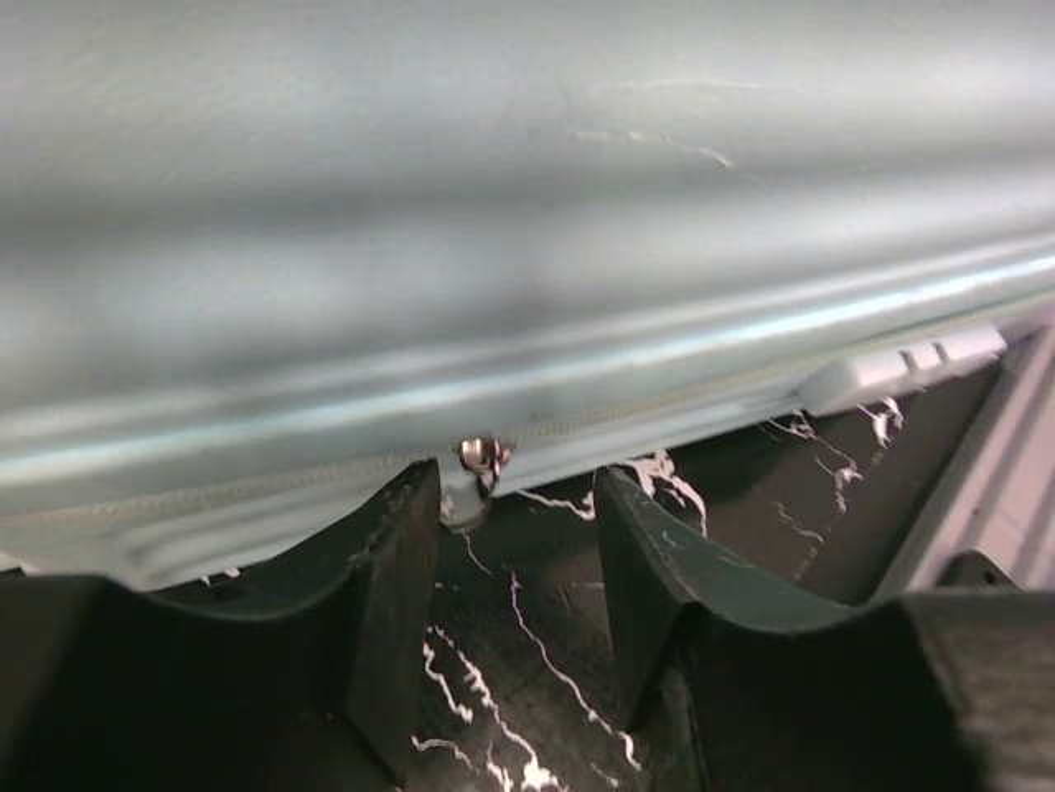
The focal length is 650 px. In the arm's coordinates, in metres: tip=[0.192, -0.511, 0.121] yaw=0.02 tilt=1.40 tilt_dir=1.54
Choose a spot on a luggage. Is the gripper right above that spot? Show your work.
Luggage: at (495, 198)
Going straight down, the gripper lands at: (437, 591)
Offset right in the picture ≈ -0.027 m (measured in the arm's xy plane; from this camera angle, the point appears right of the landing spot)
Offset up in the picture ≈ 0.006 m
Picture right, in the arm's axes = (cos(yaw), sin(yaw)) = (cos(0.02), sin(0.02)) = (1.000, 0.020)
Picture up, in the arm's axes = (-sin(yaw), cos(yaw)) = (-0.020, 1.000)
Move = offset right · picture right + offset up · picture up = -0.027 · (1.000, 0.020) + 0.006 · (-0.020, 1.000) = (-0.027, 0.005) m
Target = tip + move = (0.192, -0.511) + (-0.027, 0.005) = (0.165, -0.506) m
Length of the move = √((-0.027)² + 0.005²) = 0.027 m
Lined up (within 0.02 m)? 0.027 ≥ 0.02, so no
